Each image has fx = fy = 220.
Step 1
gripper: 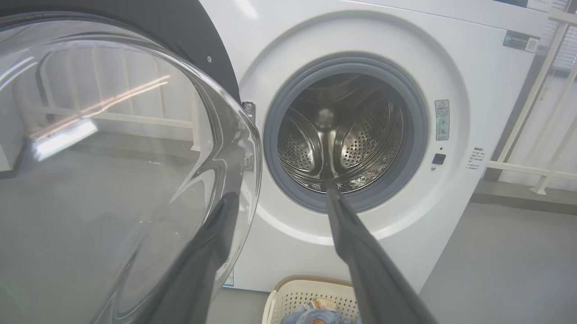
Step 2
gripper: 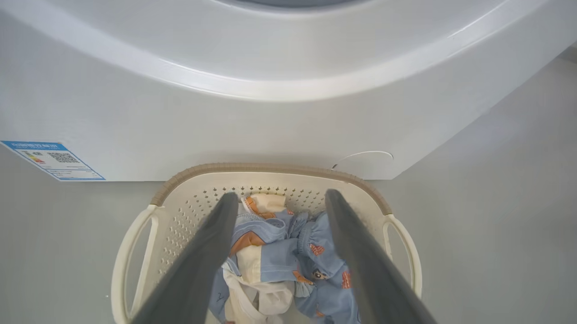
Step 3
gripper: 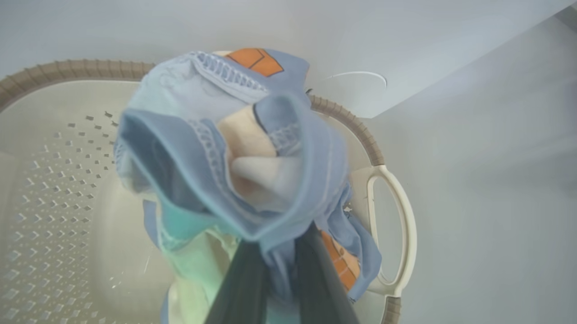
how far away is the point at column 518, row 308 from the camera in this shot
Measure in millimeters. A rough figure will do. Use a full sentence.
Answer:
Seen from the camera, the point at column 518, row 308 lies at a depth of 372 mm.
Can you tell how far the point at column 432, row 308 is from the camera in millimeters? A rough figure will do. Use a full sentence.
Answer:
The camera is separated from the point at column 432, row 308 by 337 mm.
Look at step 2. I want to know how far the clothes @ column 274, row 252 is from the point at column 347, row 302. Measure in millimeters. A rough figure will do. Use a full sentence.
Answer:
Going straight from the clothes @ column 274, row 252 to the point at column 347, row 302 covers 104 mm.
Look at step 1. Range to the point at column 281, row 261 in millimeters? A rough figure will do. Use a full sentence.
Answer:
The point at column 281, row 261 appears at a camera distance of 549 mm.
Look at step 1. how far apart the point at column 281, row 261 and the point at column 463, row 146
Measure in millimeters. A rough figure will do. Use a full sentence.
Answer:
The distance of the point at column 281, row 261 from the point at column 463, row 146 is about 469 mm.
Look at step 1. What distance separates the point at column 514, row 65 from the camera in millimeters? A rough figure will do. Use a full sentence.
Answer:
Measured from the camera, the point at column 514, row 65 is 355 mm away.
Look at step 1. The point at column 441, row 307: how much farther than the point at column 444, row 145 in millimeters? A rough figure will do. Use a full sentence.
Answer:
The offset in depth of the point at column 441, row 307 relative to the point at column 444, row 145 is 186 mm.
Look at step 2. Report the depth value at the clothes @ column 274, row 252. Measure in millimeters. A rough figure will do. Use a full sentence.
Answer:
Seen from the camera, the clothes @ column 274, row 252 lie at a depth of 264 mm.
